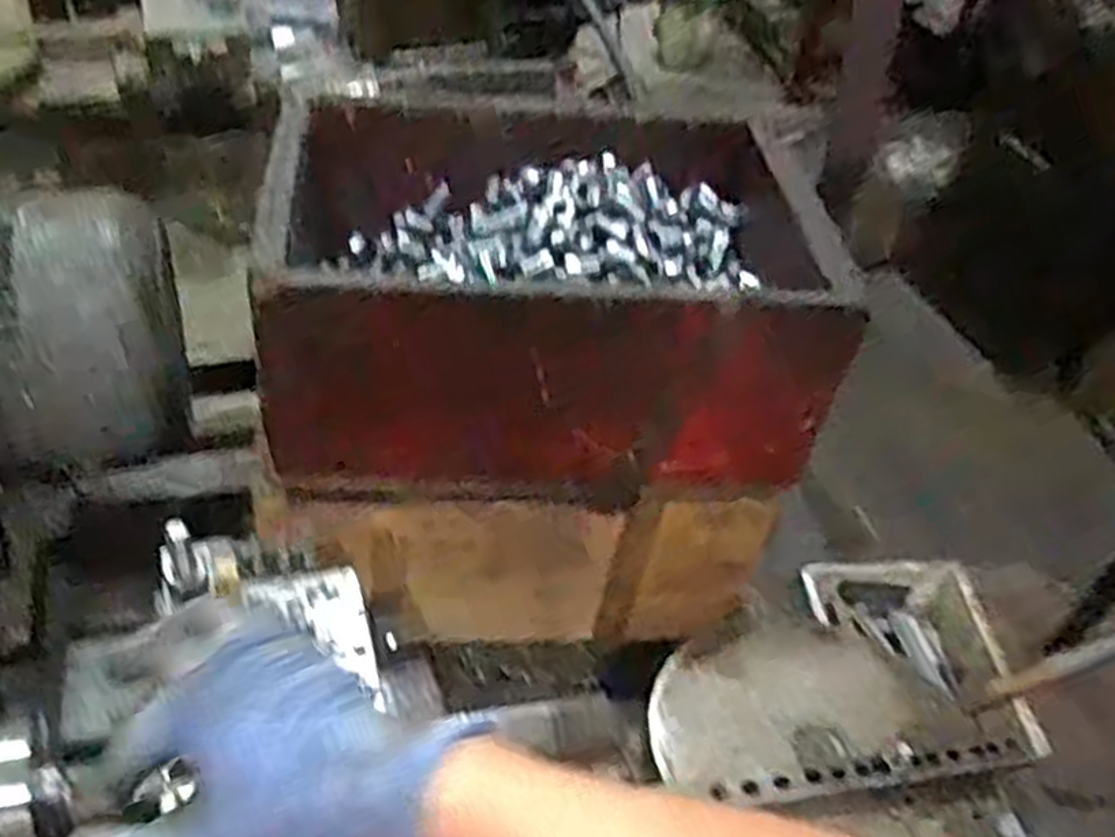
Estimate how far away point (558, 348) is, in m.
0.611
